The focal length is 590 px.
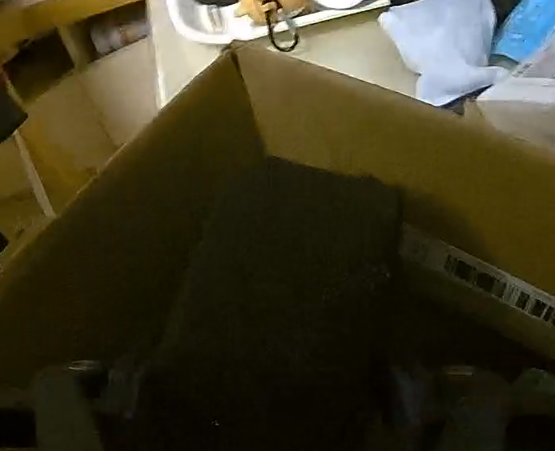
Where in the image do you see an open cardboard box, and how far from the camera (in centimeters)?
(520, 203), 16.9 centimeters

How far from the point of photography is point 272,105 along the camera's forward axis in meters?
0.211

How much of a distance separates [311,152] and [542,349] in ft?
0.366

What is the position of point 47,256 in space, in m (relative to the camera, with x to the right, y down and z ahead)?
(-0.067, 0.009, 0.166)

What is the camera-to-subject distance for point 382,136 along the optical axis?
18.8 cm

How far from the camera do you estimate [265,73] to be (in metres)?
0.201

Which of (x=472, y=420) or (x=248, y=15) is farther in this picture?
(x=248, y=15)

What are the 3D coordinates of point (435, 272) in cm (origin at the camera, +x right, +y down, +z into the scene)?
(5.7, 1.7, 21.2)

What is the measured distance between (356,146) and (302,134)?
23 mm

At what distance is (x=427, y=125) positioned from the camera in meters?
0.173

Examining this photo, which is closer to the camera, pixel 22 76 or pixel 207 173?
pixel 207 173

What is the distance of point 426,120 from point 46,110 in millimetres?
787

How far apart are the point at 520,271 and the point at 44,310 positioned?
15.0 cm

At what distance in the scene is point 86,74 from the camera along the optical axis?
2.817ft

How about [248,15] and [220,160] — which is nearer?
[220,160]

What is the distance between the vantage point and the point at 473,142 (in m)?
0.167

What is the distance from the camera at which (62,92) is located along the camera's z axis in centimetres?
85.0

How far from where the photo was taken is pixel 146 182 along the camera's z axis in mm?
191
